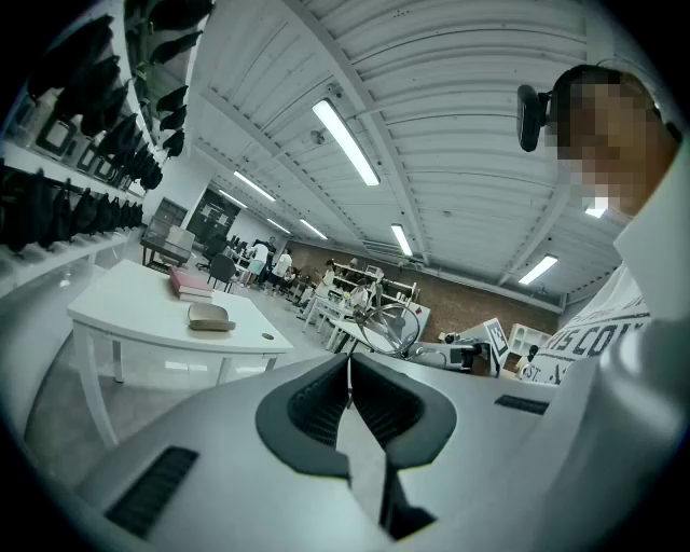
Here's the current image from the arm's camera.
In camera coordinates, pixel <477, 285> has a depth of 341.3 centimeters.
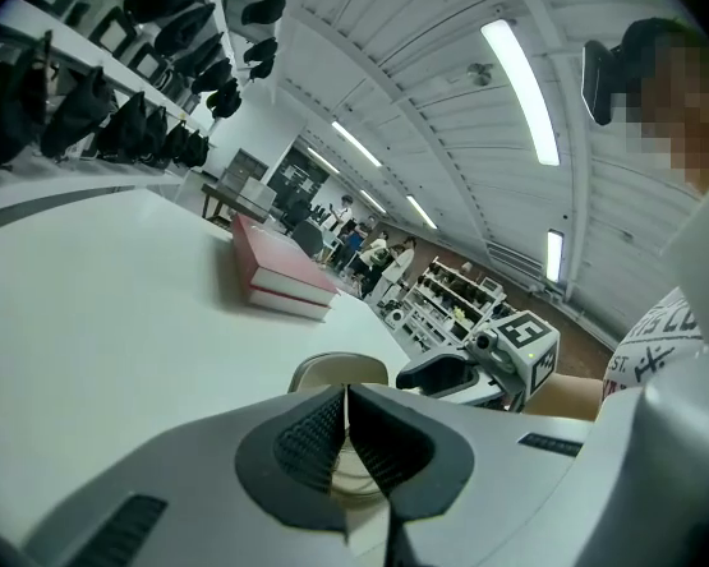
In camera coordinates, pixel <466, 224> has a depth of 388.1 centimeters.
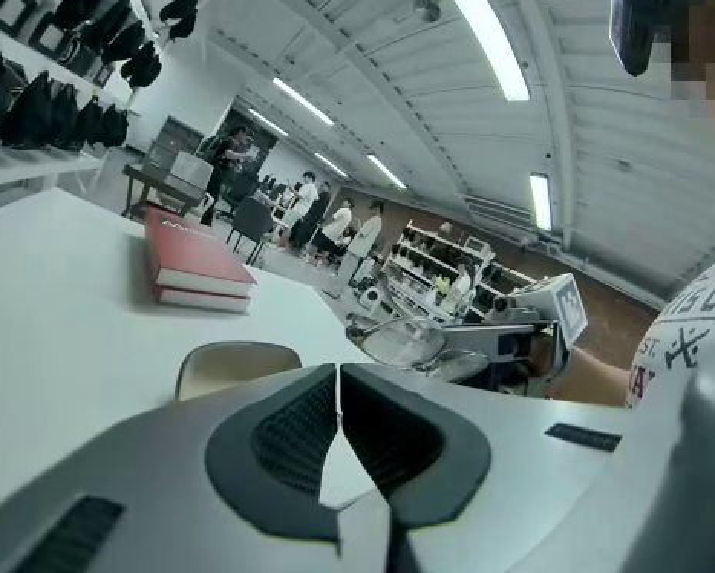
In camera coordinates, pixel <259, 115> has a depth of 372.0 centimeters.
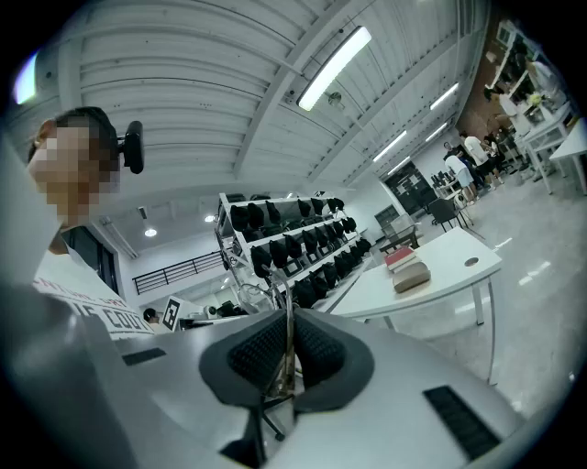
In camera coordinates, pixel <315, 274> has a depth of 124.1 centimeters.
